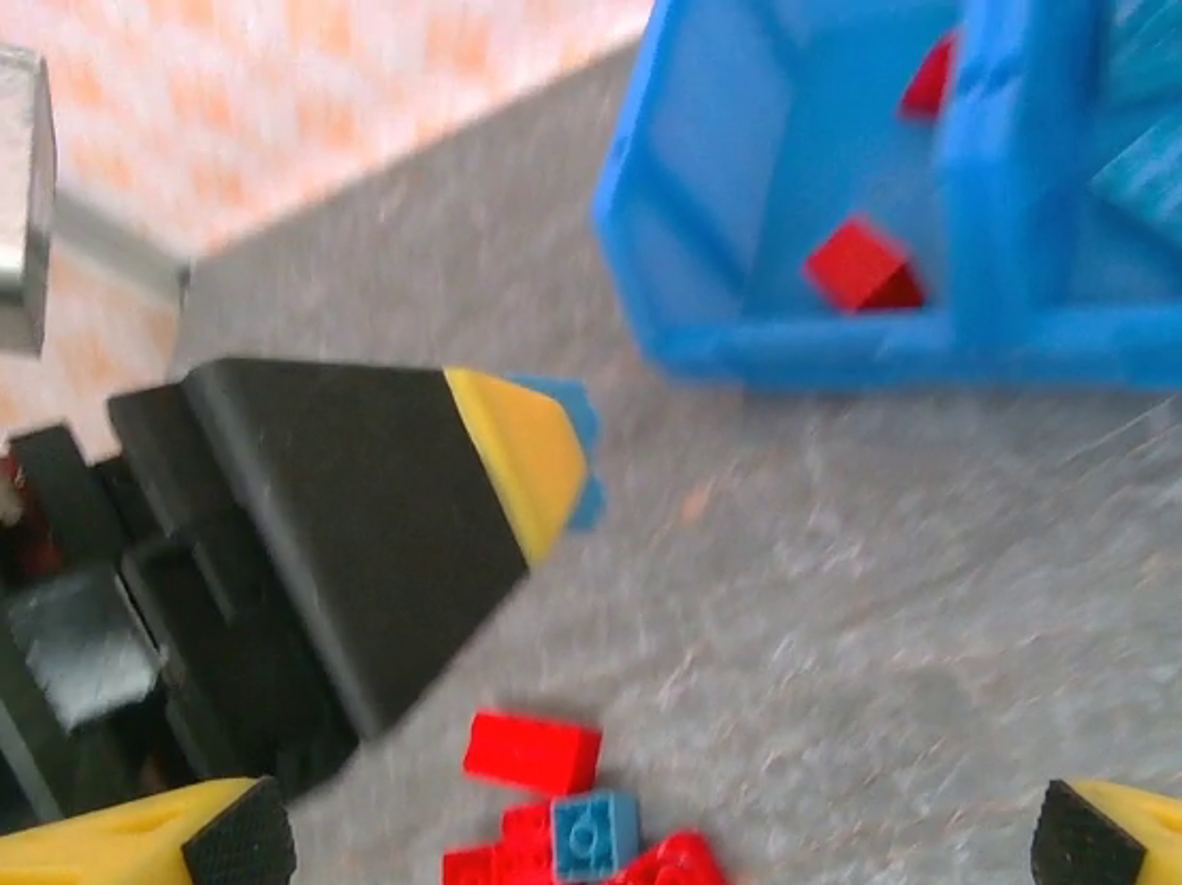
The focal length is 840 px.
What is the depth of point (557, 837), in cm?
35.6
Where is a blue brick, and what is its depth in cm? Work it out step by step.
Position in the image: (594, 822)
Edges: (554, 840), (640, 833)
Apparent size = √((640 - 554)² + (840 - 833)²) = 86 px
Actual size ≈ 3.8 cm
Depth = focal length · actual size / apparent size = 840 · 3.8 / 86 = 37.1 cm
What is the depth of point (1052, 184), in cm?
30.4
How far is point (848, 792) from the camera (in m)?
0.32
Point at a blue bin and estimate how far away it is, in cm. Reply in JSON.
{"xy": [760, 133], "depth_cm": 42.9}
